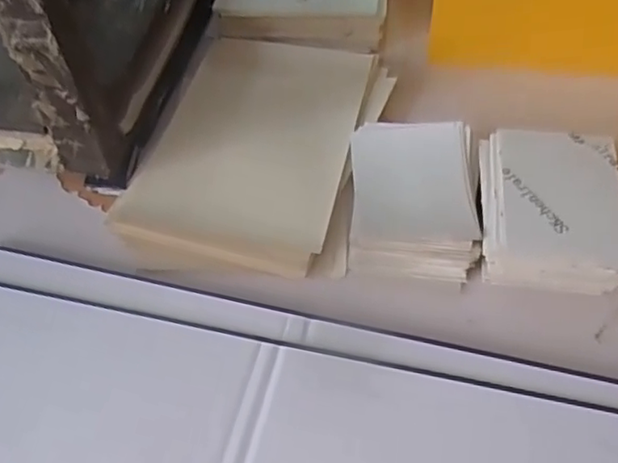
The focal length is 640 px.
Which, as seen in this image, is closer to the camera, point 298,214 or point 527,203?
point 527,203

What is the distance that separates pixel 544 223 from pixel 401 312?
11.2 centimetres

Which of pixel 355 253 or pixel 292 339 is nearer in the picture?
pixel 292 339

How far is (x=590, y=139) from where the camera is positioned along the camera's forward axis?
0.477m

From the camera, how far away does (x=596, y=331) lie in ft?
1.422

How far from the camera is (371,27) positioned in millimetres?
619

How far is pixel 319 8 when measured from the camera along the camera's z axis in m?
0.612

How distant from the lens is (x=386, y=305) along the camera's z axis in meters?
0.454

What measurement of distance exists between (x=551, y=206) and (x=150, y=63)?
0.343 meters

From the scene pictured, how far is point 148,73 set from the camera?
1.781 feet

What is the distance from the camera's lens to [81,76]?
0.443m

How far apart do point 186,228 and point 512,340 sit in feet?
0.836

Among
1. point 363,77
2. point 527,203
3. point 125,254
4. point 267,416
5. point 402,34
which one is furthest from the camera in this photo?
point 402,34

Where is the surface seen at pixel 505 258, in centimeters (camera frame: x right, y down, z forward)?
(12.9, 1.8, 42.6)

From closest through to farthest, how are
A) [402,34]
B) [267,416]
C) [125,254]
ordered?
[267,416], [125,254], [402,34]

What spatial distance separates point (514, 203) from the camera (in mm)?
441

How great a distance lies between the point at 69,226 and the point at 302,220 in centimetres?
18.6

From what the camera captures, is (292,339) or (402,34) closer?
(292,339)

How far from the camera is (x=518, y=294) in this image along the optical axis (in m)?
0.448

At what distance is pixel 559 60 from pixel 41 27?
43.7 cm

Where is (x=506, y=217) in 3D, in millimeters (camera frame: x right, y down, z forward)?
(132, -9, 433)

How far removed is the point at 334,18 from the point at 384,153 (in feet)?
0.654

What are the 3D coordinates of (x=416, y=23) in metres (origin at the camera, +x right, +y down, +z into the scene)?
(0.109, -0.211, 0.653)
